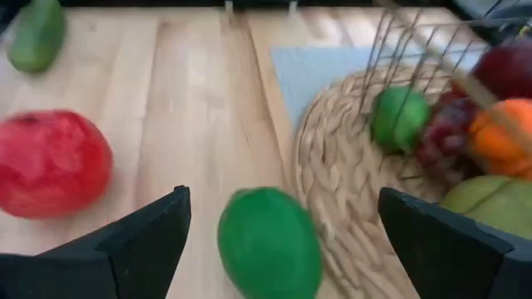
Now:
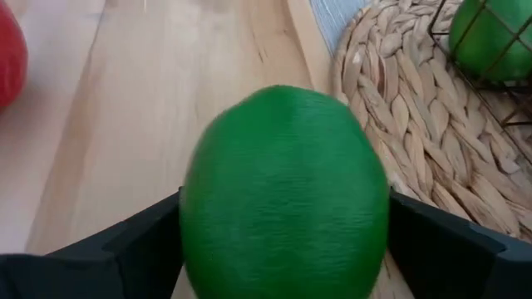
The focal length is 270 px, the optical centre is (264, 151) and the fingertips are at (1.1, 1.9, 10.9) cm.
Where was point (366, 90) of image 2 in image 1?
[314, 162]
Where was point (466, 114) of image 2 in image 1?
[379, 172]
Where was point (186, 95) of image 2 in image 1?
[202, 171]
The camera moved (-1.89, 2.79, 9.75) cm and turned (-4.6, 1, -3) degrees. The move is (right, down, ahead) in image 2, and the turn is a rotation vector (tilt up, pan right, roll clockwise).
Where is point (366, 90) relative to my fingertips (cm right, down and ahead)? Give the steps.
Match in image 1: (314, 162)
Lens distortion: small
Without the rotation = (314, 162) rotated by (4.6, -1, 3) degrees = (309, 143)
Disparity in x = 309 − 366 = -57 px
Pixels from centre = 309 − 264 = 45 px
Depth = (focal length × move right − pixels from centre × move ahead) ÷ disparity = (270 × (-1.89) − 45 × 9.75) ÷ (-57) = (-510.3 − 438.75) ÷ (-57) = -949.05 ÷ (-57) = 16.6 cm
Right of the camera = (x − centre x) × depth ÷ focal length = (366 − 264) × 16.6 ÷ 270 = 6.3 cm
Down from the camera = (y − centre y) × depth ÷ focal length = (90 − 151) × 16.6 ÷ 270 = -3.8 cm
From the fingertips = (right, down, depth) − fingertips = (6.3, -3.8, 16.6) − (1.1, 1.9, 10.9) = (5.2, -5.7, 5.7) cm
If I closed now, would that point be between the fingertips? no
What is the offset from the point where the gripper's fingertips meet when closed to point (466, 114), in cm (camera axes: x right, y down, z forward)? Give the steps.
Match in image 1: (379, 172)
Lens distortion: small
Without the rotation = (379, 172) rotated by (4.6, -1, 3) degrees = (372, 156)
Disparity in x = 372 − 466 = -94 px
Pixels from centre = 372 − 264 = 108 px
Depth = (focal length × move right − pixels from centre × move ahead) ÷ disparity = (270 × (-1.89) − 108 × 9.75) ÷ (-94) = (-510.3 − 1053) ÷ (-94) = -1563.3 ÷ (-94) = 16.6 cm
Right of the camera ≈ 12.6 cm
Down from the camera ≈ -2.3 cm
From the fingertips = (right, down, depth) − fingertips = (12.6, -2.3, 16.6) − (1.1, 1.9, 10.9) = (11.5, -4.2, 5.7) cm
If I closed now, would that point be between the fingertips? no
